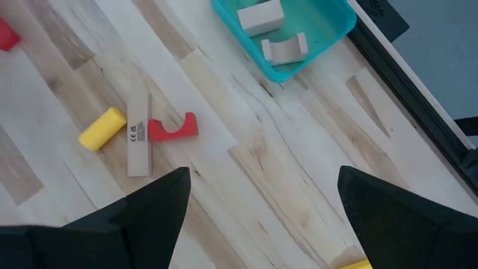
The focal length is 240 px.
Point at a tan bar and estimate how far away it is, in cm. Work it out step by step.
Pixel: (138, 134)
Opposite edges: (139, 85), (139, 176)
Span in the image = 176 - 85 = 91 px
Real span ≈ 13.4 cm
Depth = focal length · real span / span in the image = 240 · 13.4 / 91 = 35.3 cm
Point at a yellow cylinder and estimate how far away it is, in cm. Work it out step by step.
Pixel: (102, 128)
Opposite edges: (84, 146), (122, 112)
Span in the image = √((122 - 84)² + (146 - 112)²) = 51 px
Real span ≈ 6.8 cm
Depth = focal length · real span / span in the image = 240 · 6.8 / 51 = 32.0 cm
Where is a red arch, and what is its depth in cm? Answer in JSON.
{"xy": [173, 135], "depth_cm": 32.9}
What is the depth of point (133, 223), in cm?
6.2
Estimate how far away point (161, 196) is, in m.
0.078
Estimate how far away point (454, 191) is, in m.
0.351
